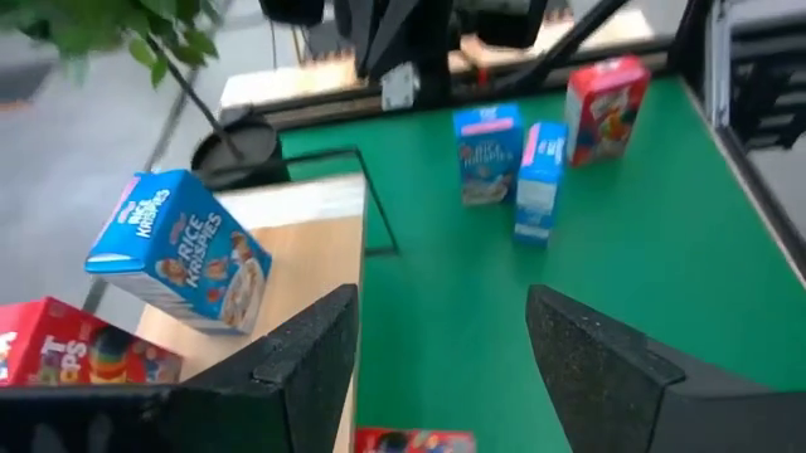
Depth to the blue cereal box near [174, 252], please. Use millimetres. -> 248mm
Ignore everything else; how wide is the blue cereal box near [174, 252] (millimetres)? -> 80mm
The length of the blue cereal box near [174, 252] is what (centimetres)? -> 12.3cm
